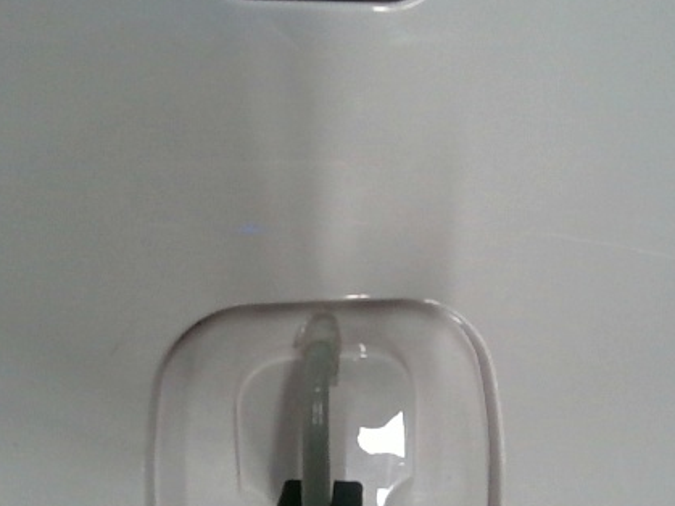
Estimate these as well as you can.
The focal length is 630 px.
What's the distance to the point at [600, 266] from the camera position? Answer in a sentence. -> From the lens, the point at [600, 266] is about 0.163 m away.
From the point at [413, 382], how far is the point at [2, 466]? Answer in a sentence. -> The real-world distance between the point at [413, 382] and the point at [2, 466] is approximately 0.108 m.
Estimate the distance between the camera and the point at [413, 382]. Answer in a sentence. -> The range from the camera to the point at [413, 382] is 0.165 m.
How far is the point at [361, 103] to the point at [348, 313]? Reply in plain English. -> Straight-line distance, the point at [361, 103] to the point at [348, 313]: 0.053 m.
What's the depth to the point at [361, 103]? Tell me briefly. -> The point at [361, 103] sits 0.155 m from the camera.
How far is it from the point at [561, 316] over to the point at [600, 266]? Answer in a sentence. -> The point at [561, 316] and the point at [600, 266] are 0.017 m apart.
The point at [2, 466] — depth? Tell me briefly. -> The point at [2, 466] sits 0.158 m from the camera.
